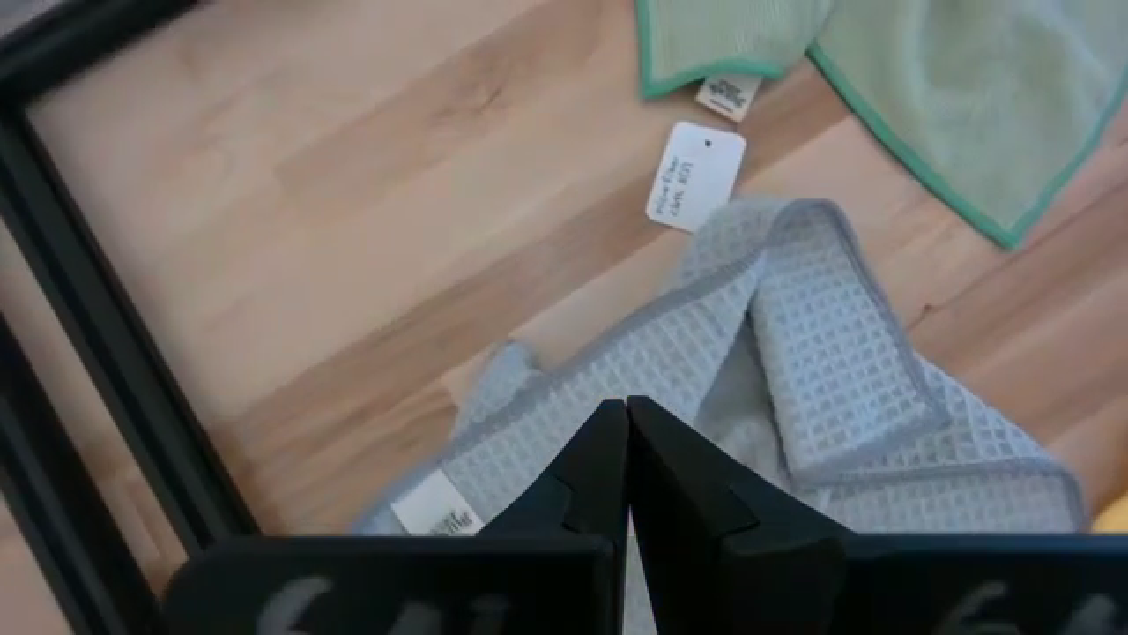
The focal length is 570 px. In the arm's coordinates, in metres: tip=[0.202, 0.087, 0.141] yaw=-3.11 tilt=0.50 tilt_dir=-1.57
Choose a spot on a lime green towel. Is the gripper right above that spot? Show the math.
Lime green towel: at (980, 82)
Going straight down, the gripper lands at: (587, 415)
Gap right in the image ≈ 0.189 m
Gap up in the image ≈ 0.156 m
Image right, in the arm's axes = (cos(yaw), sin(yaw)) = (cos(-3.11), sin(-3.11)) = (-1.000, -0.032)
Image up, in the arm's axes = (-sin(yaw), cos(yaw)) = (0.032, -1.000)
Move = gap right * image right + gap up * image up = 0.189 * (-1.000, -0.032) + 0.156 * (0.032, -1.000) = (-0.184, -0.162) m
New position = tip + move = (0.202, 0.087) + (-0.184, -0.162) = (0.018, -0.075) m
Distance to move = sqrt((-0.184)^2 + (-0.162)^2) = 0.245 m
Lined up (within 0.02 m)? 0.245 >= 0.02, so no
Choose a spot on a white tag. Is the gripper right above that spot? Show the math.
White tag: at (698, 168)
Going straight down, the gripper lands at: (587, 415)
Gap right in the image ≈ 0.054 m
Gap up in the image ≈ 0.115 m
Image right, in the arm's axes = (cos(yaw), sin(yaw)) = (cos(-3.11), sin(-3.11)) = (-1.000, -0.032)
Image up, in the arm's axes = (-sin(yaw), cos(yaw)) = (0.032, -1.000)
Move = gap right * image right + gap up * image up = 0.054 * (-1.000, -0.032) + 0.115 * (0.032, -1.000) = (-0.050, -0.117) m
New position = tip + move = (0.202, 0.087) + (-0.050, -0.117) = (0.152, -0.030) m
Distance to move = sqrt((-0.050)^2 + (-0.117)^2) = 0.127 m
Lined up (within 0.02 m)? 0.127 >= 0.02, so no
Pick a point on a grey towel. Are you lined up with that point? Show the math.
Grey towel: at (765, 350)
Going straight down, the gripper lands at: (587, 415)
Gap right in the image ≈ 0.074 m
Gap up in the image ≈ 0.027 m
Image right, in the arm's axes = (cos(yaw), sin(yaw)) = (cos(-3.11), sin(-3.11)) = (-1.000, -0.032)
Image up, in the arm's axes = (-sin(yaw), cos(yaw)) = (0.032, -1.000)
Move = gap right * image right + gap up * image up = 0.074 * (-1.000, -0.032) + 0.027 * (0.032, -1.000) = (-0.073, -0.029) m
New position = tip + move = (0.202, 0.087) + (-0.073, -0.029) = (0.129, 0.058) m
Distance to move = sqrt((-0.073)^2 + (-0.029)^2) = 0.079 m
Lined up (within 0.02 m)? 0.079 >= 0.02, so no
